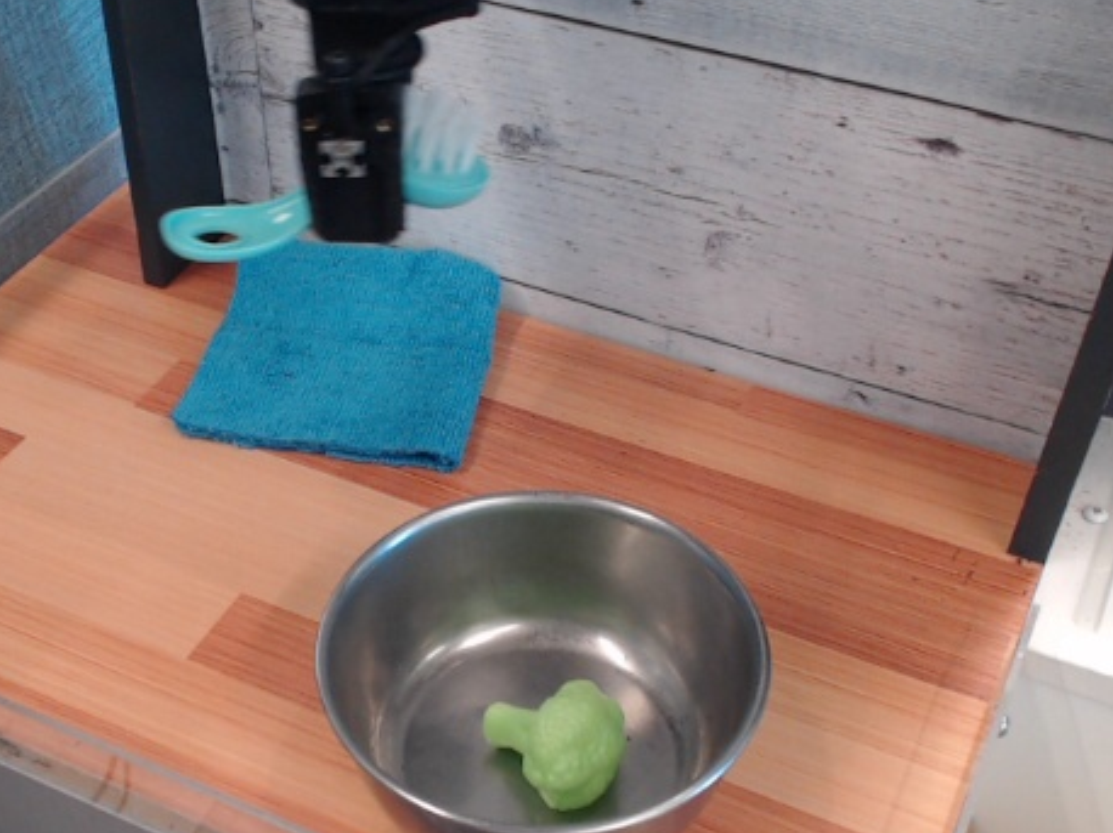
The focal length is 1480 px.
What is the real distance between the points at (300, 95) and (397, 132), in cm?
2.7
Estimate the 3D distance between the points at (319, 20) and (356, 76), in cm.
2.8
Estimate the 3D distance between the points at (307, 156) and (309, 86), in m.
0.02
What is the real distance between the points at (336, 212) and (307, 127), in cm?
3.4
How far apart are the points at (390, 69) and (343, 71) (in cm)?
8.3
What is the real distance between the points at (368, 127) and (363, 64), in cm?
2.6
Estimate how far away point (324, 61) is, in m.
0.37
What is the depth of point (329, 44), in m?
0.38
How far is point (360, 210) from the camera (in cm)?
42.2
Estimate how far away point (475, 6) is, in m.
0.39
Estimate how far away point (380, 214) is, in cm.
42.3
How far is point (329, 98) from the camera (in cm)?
38.7
